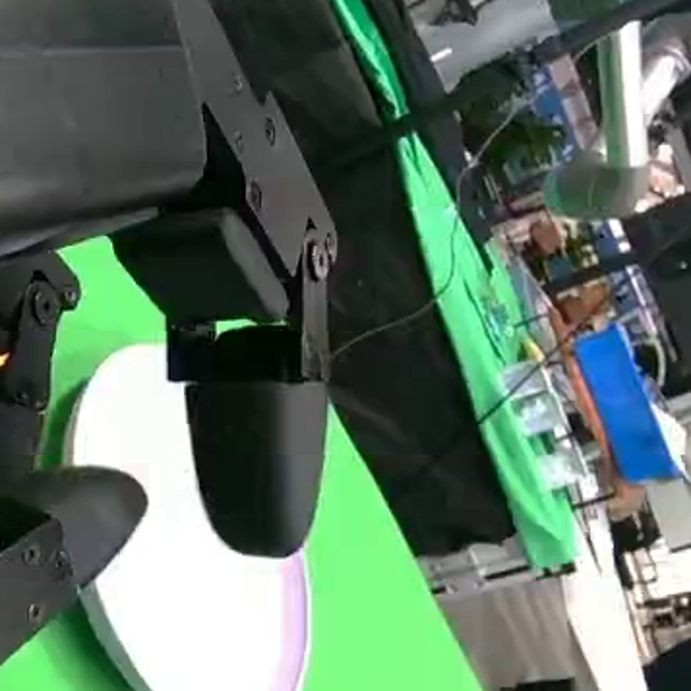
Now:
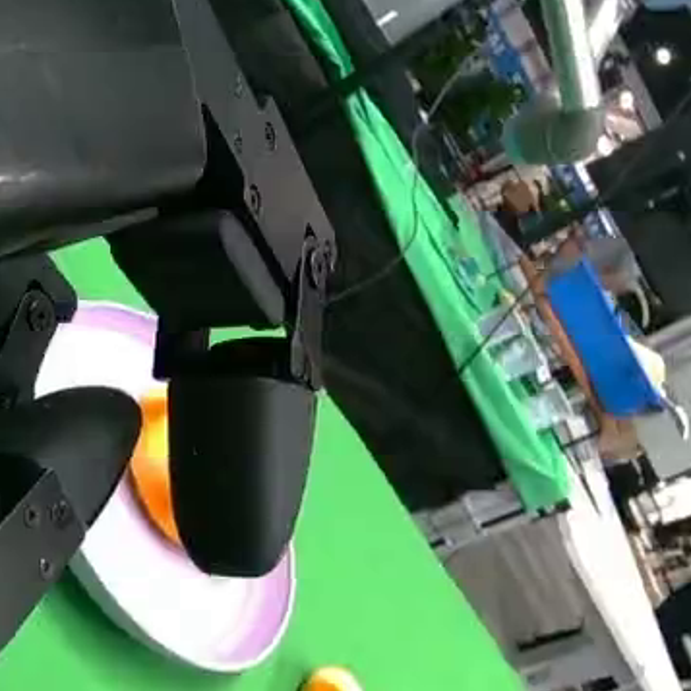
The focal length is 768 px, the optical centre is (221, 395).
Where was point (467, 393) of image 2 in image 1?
[484, 445]
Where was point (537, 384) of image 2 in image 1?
[554, 440]
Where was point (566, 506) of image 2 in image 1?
[571, 568]
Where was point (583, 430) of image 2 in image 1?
[594, 490]
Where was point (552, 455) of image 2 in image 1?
[562, 514]
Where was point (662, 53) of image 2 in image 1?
out of view
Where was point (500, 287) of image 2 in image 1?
[526, 338]
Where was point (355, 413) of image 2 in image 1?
[370, 454]
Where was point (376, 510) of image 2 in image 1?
[388, 563]
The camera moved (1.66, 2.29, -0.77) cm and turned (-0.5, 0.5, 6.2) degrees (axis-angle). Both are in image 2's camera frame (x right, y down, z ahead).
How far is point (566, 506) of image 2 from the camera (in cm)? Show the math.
Same point in image 1: (571, 568)
Lens distortion: small
With the camera's turn undone = (571, 568) rotated by (0.5, -0.5, -6.2) degrees = (579, 522)
Shift in y = 522 - 506 = 16 px
Pixels from centre = 522 - 395 = 127 px
Depth = (focal length * move down - pixels from centre * move ahead) / shift = (768 * 2.29 - 127 * (-0.77)) / 16 = (1758.72 - (-97.79)) / 16 = 1856.51 / 16 = 116.0 cm
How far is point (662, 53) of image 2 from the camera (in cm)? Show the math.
Same point in image 1: out of view, so can't triangulate
Estimated depth: about 517.1 cm
